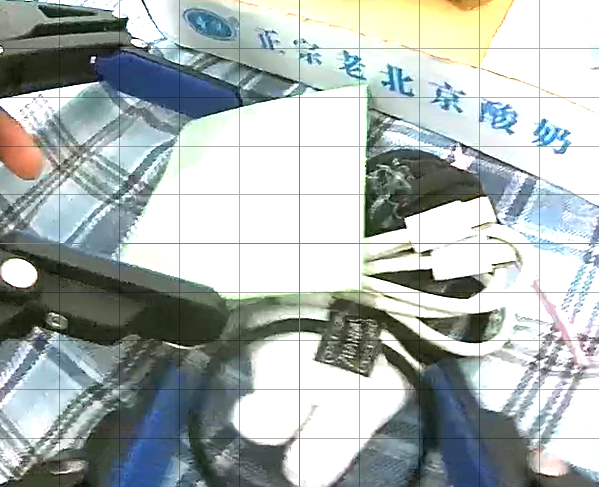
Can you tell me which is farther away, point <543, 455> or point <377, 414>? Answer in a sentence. When point <543, 455> and point <377, 414> are compared by camera distance, the farther is point <377, 414>.
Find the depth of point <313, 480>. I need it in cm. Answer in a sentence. Measured from the camera, point <313, 480> is 8.8 cm away.
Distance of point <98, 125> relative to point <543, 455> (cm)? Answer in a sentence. The distance from point <543, 455> to point <98, 125> is 21.0 cm.
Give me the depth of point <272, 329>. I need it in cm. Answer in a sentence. From the look of it, point <272, 329> is 11.2 cm from the camera.
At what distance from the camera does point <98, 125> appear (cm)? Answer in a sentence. Point <98, 125> sits 20.6 cm from the camera.
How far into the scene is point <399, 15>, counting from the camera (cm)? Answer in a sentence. Relative to the camera, point <399, 15> sits at a depth of 20.9 cm.
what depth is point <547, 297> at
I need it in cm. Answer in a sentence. From the look of it, point <547, 297> is 12.8 cm from the camera.
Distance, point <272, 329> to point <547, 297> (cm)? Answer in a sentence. Point <547, 297> lies at a distance from point <272, 329> of about 7.9 cm.
